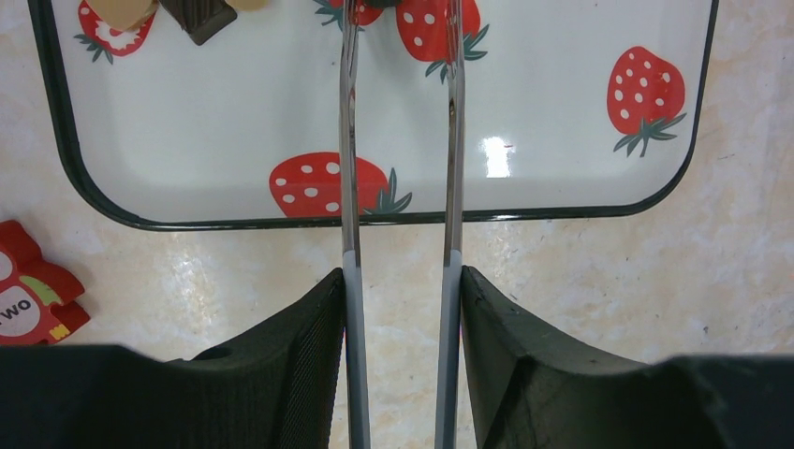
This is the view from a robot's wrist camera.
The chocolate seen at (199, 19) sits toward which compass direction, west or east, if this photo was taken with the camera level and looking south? east
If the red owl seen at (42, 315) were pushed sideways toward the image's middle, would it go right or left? right
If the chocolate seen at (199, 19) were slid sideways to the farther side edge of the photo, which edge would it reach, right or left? right
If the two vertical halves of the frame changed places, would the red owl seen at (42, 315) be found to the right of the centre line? yes
